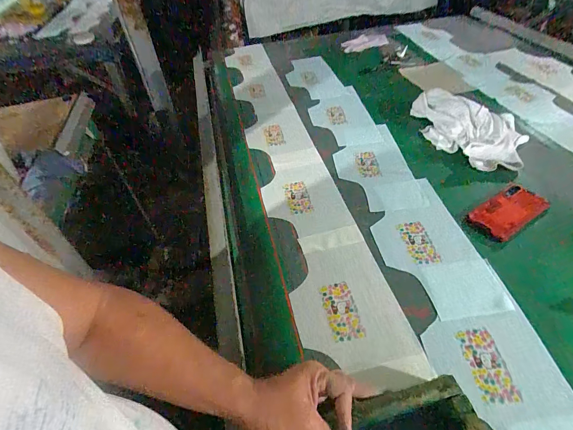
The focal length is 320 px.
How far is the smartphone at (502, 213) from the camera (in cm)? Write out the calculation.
Edge pixels: (466, 219), (549, 204)
Actual size across the view ≈ 16.8 cm
Size in pixels = √((549 − 466)² + (219 − 204)²) = 84 px
Distance = focal length × actual size ÷ size in pixels = 320 × 16.8 ÷ 84 = 64.0 cm
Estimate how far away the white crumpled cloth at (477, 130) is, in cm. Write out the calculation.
Edge pixels: (412, 102), (525, 143)
Actual size across the view ≈ 30.5 cm
Size in pixels = √((525 − 412)² + (143 − 102)²) = 120 px
Distance = focal length × actual size ÷ size in pixels = 320 × 30.5 ÷ 120 = 81.3 cm
